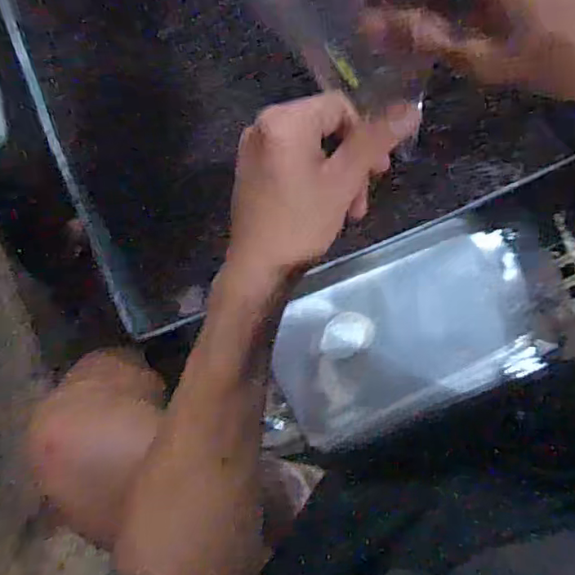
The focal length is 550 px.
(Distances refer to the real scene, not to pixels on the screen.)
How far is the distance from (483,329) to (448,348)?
1.33 inches

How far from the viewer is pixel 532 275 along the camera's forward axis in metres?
0.544

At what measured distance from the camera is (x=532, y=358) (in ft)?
1.537

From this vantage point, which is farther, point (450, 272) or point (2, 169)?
point (2, 169)

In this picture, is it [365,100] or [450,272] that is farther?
[450,272]

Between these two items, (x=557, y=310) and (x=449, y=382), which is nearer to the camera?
(x=449, y=382)

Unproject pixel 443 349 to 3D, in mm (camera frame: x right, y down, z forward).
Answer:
(139, 55, 492)

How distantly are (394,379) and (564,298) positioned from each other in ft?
0.637

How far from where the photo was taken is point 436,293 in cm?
50.1

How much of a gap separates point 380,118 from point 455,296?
24.4 cm

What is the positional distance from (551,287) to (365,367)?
20.7cm

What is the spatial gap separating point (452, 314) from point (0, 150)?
56.9 cm

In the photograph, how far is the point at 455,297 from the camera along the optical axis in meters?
0.497

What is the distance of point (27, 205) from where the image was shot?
2.393ft

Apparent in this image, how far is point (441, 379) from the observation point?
0.483 m

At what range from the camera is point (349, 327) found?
0.494m

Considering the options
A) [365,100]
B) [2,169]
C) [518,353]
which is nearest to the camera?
[365,100]

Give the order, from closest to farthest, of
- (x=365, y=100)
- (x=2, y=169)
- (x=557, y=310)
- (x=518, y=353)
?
(x=365, y=100) → (x=518, y=353) → (x=557, y=310) → (x=2, y=169)

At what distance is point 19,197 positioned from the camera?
0.721 m

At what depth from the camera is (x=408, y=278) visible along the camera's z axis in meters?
0.506

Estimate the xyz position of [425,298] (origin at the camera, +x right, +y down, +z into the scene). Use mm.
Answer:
(125, 10, 501)

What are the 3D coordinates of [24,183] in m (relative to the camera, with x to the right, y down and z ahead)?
(-0.343, -0.136, 0.722)

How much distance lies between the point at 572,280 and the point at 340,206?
0.337 meters
